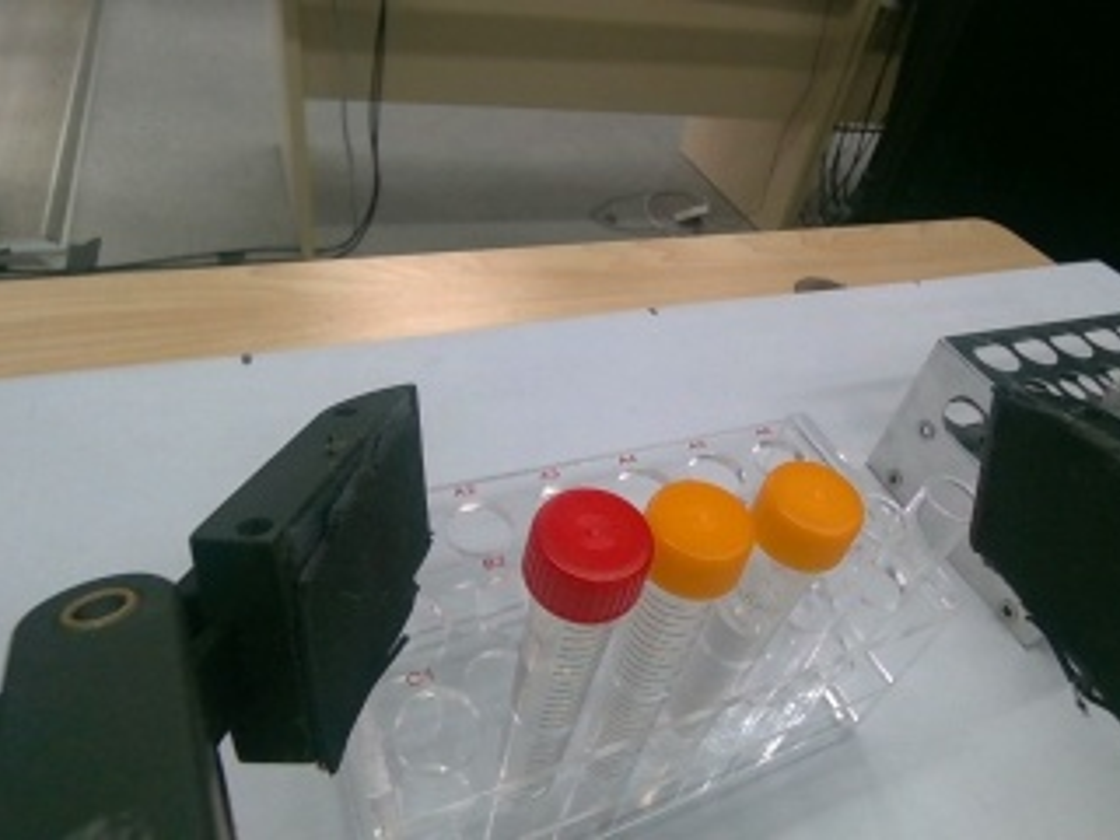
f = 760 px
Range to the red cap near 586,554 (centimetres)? about 12.1 centimetres
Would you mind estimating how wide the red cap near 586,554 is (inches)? about 0.8 inches
